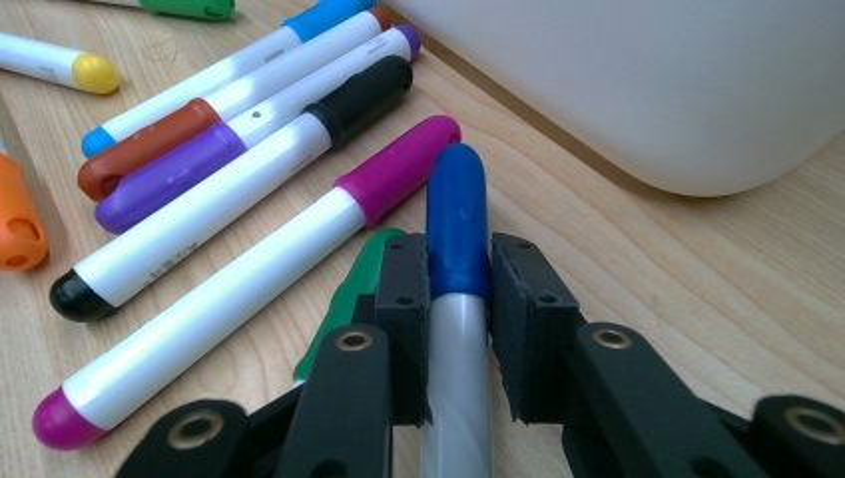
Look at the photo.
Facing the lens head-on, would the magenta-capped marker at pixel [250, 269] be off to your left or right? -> right
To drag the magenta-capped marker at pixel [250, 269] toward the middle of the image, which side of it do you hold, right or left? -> right
